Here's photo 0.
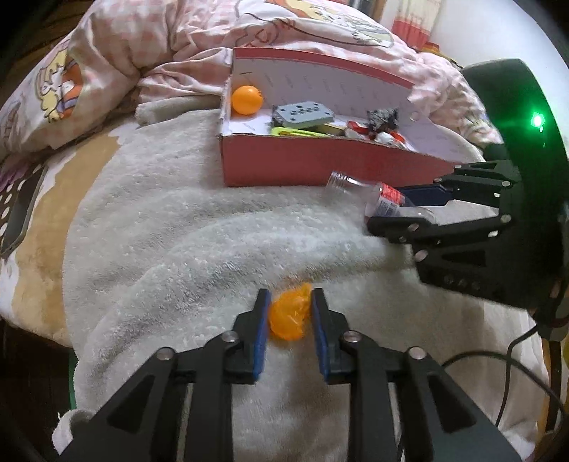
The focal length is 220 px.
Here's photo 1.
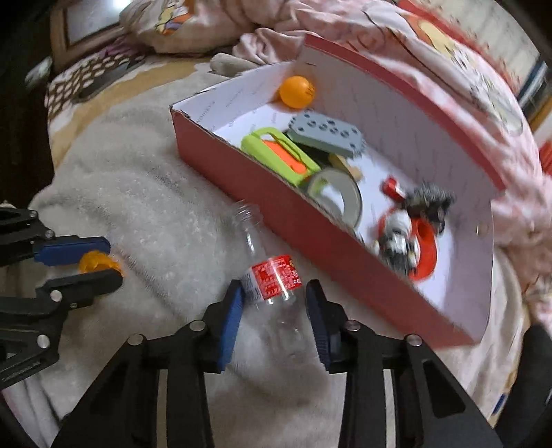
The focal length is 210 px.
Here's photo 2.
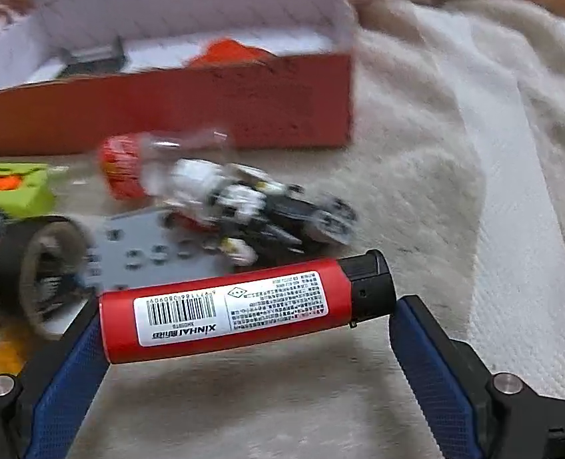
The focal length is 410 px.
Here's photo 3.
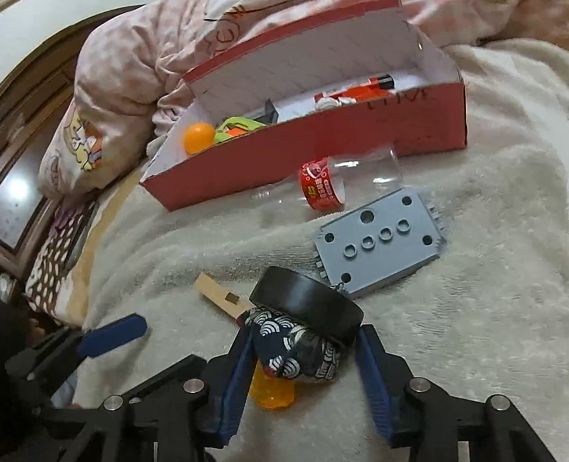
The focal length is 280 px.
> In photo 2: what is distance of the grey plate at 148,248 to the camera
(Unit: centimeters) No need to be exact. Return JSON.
{"result_cm": 15}
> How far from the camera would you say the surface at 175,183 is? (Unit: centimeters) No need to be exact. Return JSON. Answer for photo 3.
{"result_cm": 24}
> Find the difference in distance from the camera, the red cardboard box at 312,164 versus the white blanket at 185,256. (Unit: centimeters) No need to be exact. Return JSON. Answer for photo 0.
{"result_cm": 4}
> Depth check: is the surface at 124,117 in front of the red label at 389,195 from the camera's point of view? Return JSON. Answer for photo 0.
{"result": false}
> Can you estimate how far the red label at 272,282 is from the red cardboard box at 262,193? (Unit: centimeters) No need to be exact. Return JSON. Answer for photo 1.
{"result_cm": 5}
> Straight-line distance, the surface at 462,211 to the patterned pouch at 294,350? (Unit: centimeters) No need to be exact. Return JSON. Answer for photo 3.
{"result_cm": 11}
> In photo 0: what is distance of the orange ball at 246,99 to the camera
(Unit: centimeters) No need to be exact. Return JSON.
{"result_cm": 22}
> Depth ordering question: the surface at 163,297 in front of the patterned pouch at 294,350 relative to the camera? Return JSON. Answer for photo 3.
{"result": false}
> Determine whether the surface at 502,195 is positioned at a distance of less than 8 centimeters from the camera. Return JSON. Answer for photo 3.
{"result": false}
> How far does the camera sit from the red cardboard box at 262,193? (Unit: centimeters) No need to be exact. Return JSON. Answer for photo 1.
{"result_cm": 12}
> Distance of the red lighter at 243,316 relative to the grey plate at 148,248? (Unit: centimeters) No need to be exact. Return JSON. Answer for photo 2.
{"result_cm": 7}
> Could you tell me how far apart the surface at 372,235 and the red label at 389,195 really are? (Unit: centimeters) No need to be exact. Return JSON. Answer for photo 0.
{"result_cm": 3}
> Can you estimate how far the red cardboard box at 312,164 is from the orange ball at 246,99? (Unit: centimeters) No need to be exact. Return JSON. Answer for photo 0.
{"result_cm": 14}
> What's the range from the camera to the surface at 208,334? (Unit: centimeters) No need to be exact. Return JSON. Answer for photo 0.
{"result_cm": 11}
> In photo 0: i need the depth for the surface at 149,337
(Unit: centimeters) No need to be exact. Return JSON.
{"result_cm": 10}
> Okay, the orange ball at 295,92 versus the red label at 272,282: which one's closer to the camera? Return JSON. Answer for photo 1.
{"result": "red label"}
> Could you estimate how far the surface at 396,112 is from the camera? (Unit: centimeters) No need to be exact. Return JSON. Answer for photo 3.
{"result_cm": 15}
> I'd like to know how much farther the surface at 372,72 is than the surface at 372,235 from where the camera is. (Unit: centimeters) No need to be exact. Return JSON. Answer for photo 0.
{"result_cm": 7}
